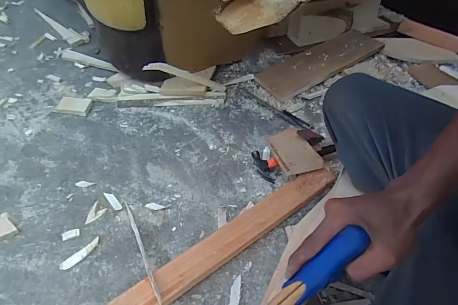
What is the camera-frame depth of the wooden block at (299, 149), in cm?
84.2
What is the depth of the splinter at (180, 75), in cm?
101.5
